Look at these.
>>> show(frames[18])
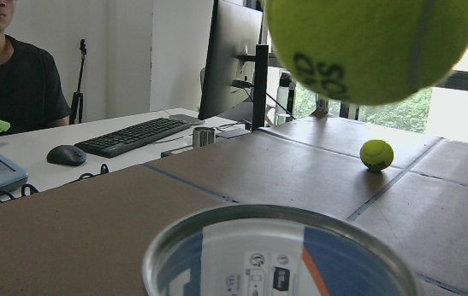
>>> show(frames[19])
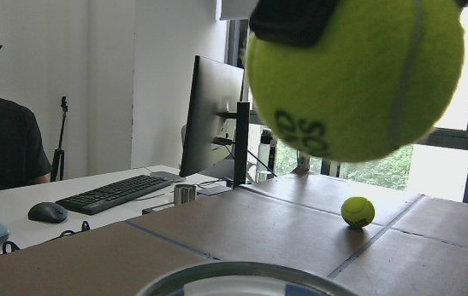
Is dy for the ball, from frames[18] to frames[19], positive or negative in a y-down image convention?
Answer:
Positive.
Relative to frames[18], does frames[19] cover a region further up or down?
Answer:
Up.
